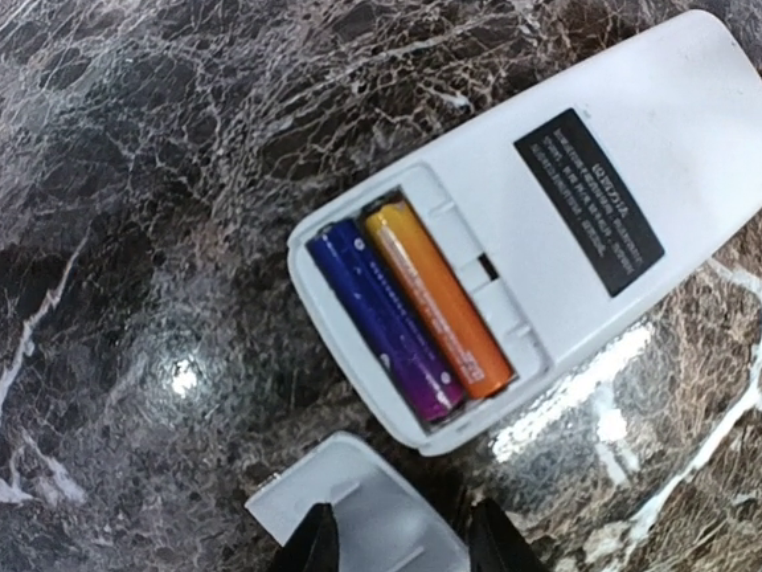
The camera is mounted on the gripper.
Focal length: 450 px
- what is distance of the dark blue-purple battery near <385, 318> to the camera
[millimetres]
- 86 mm.
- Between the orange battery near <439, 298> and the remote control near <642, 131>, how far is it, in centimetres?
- 5.8 cm.
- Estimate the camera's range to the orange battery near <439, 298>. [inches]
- 3.4 in.
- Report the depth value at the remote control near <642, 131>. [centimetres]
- 8.5 cm.
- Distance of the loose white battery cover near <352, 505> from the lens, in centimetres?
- 9.6 cm.
